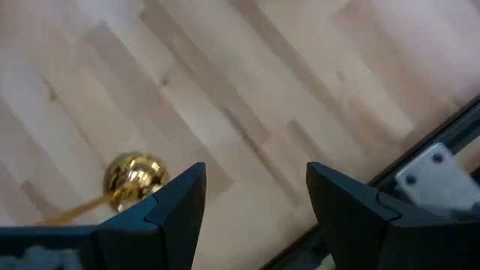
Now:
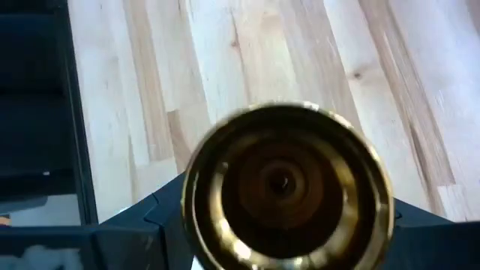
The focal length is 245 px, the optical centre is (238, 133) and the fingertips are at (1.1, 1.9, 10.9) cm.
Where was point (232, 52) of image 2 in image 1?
[54, 104]
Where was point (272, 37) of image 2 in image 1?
[85, 80]
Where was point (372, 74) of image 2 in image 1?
[177, 77]
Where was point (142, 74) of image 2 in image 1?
out of view
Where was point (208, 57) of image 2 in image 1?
[29, 113]
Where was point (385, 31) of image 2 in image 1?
[174, 38]
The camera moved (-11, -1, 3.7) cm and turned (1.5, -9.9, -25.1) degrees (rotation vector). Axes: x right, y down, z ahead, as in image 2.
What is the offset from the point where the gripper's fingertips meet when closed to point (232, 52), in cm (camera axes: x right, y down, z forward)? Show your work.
Match in image 1: (54, 104)
Lens distortion: small
With the camera's turn undone = (54, 104) rotated by (-1.5, 9.9, 25.1) degrees = (137, 54)
Shift in x = 137 − 232 = -95 px
Pixels from centre = 137 − 238 = -101 px
Depth = (focal length × move right − pixels from centre × move ahead) / shift = (245 × (-11) − (-101) × 3.7) / (-95) = (-2695 − (-373.7)) / (-95) = -2321.3 / (-95) = 24.4 cm
Right of the camera = (x − centre x) × depth / focal length = (232 − 238) × 24.4 / 245 = -0.6 cm
Down from the camera = (y − centre y) × depth / focal length = (52 − 133) × 24.4 / 245 = -8.1 cm
Offset = (right, down, depth) − fingertips = (-0.6, -8.1, 24.4) − (1.1, 1.9, 10.9) = (-1.7, -10.0, 13.5) cm
Between the fingers? no
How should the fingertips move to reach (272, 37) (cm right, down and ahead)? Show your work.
Match in image 1: (85, 80)
Lens distortion: small
With the camera's turn undone = (85, 80) rotated by (-1.5, 9.9, 25.1) degrees = (170, 44)
Shift in x = 170 − 272 = -102 px
Pixels from centre = 170 − 238 = -68 px
Depth = (focal length × move right − pixels from centre × move ahead) / shift = (245 × (-11) − (-68) × 3.7) / (-102) = (-2695 − (-251.6)) / (-102) = -2443.4 / (-102) = 24.0 cm
Right of the camera = (x − centre x) × depth / focal length = (272 − 238) × 24.0 / 245 = 3.3 cm
Down from the camera = (y − centre y) × depth / focal length = (37 − 133) × 24.0 / 245 = -9.4 cm
Offset = (right, down, depth) − fingertips = (3.3, -9.4, 24.0) − (1.1, 1.9, 10.9) = (2.2, -11.3, 13.1) cm
Between the fingers? no
